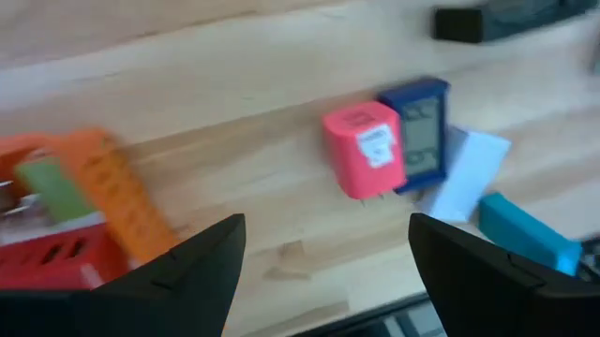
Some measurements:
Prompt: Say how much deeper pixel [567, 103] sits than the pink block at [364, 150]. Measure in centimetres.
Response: about 5.3 centimeters

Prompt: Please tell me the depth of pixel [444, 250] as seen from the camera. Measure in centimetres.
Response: about 8.4 centimeters

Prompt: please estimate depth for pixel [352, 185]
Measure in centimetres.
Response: about 15.0 centimeters

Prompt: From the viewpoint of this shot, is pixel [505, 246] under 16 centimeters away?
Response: no

